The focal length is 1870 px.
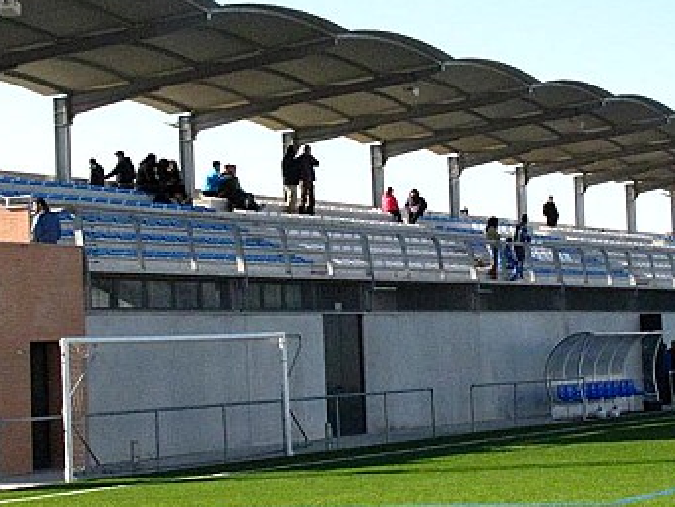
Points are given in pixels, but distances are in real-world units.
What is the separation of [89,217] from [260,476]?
24.9ft

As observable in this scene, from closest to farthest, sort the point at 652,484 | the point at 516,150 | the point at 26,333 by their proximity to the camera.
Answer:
the point at 652,484 → the point at 26,333 → the point at 516,150

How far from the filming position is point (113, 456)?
100 feet

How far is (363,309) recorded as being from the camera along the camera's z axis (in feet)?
125

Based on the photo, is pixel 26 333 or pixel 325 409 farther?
pixel 325 409

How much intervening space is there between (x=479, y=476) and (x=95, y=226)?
422 inches

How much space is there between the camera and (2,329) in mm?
29501

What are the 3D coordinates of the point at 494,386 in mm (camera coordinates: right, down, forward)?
(3401, 2869, 40535)

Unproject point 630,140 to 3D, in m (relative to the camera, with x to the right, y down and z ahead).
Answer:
(8.60, -3.32, 54.78)

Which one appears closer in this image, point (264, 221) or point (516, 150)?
point (264, 221)

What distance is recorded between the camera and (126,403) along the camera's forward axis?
103 feet

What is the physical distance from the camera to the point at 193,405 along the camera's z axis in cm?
3187

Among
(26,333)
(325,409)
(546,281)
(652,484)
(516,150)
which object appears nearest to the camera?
(652,484)

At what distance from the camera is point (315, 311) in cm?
3666

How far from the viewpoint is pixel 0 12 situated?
103 feet

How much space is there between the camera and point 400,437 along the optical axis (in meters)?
36.2

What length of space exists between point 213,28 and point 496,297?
34.7ft

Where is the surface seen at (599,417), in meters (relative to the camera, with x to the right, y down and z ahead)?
(5.78, 3.63, 41.41)

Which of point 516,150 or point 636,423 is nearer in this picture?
point 636,423

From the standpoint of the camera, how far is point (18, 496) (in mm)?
24925

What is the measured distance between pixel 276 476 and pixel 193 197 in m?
16.2

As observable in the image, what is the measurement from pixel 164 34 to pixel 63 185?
148 inches

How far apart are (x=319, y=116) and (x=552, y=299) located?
7144 millimetres
